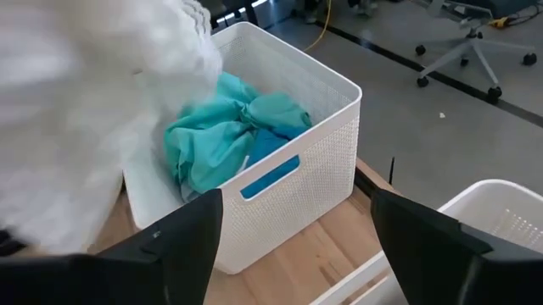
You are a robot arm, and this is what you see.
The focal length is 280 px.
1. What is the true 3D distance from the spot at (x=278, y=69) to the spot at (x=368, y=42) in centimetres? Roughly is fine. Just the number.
220
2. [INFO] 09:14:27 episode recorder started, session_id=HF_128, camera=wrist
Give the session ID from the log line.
HF_128
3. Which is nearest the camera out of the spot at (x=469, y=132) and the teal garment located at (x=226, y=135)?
teal garment located at (x=226, y=135)
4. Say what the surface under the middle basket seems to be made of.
wood, or a wood-look material
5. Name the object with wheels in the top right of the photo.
an office chair
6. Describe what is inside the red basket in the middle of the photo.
The basket is white, not red, and it holds teal and blue fabric.
